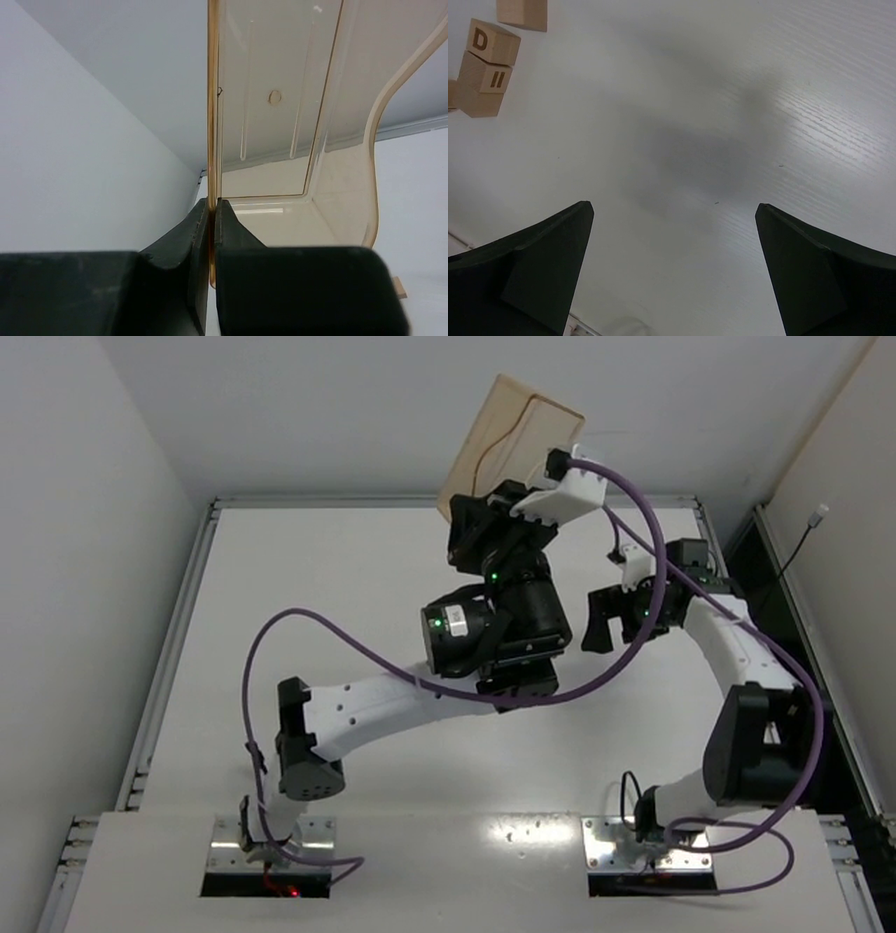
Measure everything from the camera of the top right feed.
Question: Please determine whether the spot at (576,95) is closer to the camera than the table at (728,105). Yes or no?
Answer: no

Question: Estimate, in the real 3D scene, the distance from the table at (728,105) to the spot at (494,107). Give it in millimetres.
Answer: about 251 millimetres

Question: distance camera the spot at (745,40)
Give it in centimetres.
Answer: about 22.3 centimetres

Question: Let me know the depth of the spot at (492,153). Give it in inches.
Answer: about 12.8 inches

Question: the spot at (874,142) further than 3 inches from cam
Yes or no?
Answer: yes

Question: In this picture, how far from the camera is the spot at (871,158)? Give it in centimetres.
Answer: about 21.9 centimetres

